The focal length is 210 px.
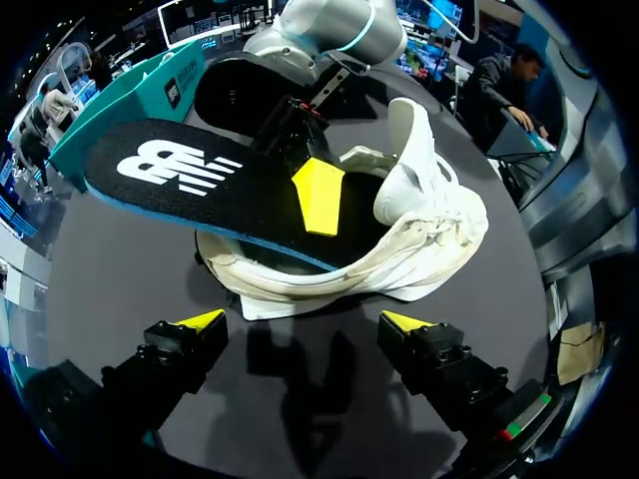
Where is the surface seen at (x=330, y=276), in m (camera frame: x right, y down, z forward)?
(0.010, 0.020, 0.112)

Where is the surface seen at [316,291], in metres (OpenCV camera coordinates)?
(0.002, 0.030, 0.116)

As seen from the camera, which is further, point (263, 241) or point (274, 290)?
point (274, 290)

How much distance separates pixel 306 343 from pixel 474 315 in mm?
195

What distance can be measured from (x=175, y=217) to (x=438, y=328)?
109mm

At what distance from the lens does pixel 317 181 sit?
4.27 inches

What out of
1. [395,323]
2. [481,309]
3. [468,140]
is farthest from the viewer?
[468,140]

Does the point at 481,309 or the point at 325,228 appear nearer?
the point at 325,228

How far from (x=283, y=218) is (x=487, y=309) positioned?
0.262 m

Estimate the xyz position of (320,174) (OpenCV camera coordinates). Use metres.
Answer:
(0.004, -0.035, 0.110)

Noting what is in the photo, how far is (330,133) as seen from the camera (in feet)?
0.965

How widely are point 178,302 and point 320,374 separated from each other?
0.525 feet

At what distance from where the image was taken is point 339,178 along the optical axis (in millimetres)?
116

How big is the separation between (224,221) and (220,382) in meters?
0.170

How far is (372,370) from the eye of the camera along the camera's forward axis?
163mm

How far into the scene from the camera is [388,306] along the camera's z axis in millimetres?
189

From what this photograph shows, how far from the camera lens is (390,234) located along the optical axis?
0.100 metres

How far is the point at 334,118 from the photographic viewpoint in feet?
1.027

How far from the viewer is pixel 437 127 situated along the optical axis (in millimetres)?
330

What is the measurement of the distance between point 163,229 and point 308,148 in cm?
21.7

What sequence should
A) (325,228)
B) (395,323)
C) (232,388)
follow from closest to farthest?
(395,323) → (325,228) → (232,388)

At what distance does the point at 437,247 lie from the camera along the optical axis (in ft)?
0.483

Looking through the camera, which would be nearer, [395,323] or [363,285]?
[395,323]
